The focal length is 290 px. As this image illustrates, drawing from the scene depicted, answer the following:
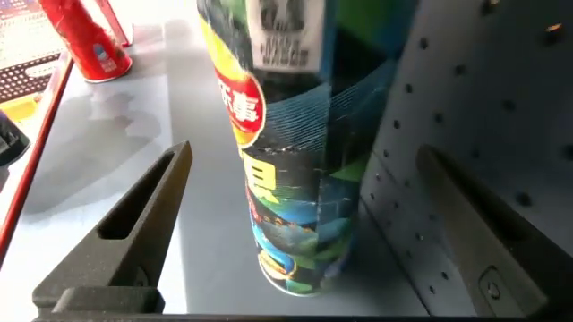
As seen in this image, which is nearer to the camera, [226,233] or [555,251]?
[555,251]

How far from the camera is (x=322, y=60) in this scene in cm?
6.8

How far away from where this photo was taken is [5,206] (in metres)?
0.265

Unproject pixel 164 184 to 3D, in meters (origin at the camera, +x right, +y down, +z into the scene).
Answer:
(-0.039, 0.007, 0.093)

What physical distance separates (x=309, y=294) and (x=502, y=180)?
0.444 ft

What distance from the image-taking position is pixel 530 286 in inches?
2.55

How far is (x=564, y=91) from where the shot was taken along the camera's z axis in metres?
0.084

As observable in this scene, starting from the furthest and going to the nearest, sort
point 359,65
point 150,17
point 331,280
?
point 150,17 → point 331,280 → point 359,65

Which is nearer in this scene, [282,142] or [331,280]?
[282,142]

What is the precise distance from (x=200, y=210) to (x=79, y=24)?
0.893 ft

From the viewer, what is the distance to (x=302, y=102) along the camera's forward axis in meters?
0.076

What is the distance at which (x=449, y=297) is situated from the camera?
160mm

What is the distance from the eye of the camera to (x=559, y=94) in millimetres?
85

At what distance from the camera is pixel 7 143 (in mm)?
230

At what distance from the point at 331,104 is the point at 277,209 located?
56mm

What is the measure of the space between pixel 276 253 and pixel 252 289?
0.077 m

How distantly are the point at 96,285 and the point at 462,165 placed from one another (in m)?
0.140

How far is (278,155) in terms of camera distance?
0.305 ft

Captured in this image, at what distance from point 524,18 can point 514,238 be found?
0.068m

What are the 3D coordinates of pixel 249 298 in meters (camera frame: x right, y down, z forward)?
(-0.025, 0.099, 0.209)

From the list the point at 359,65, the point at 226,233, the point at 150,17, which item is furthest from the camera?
the point at 150,17

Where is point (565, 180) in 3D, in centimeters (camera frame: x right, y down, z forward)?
(8.9, 0.6, 9.0)

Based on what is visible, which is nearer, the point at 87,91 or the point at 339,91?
the point at 339,91
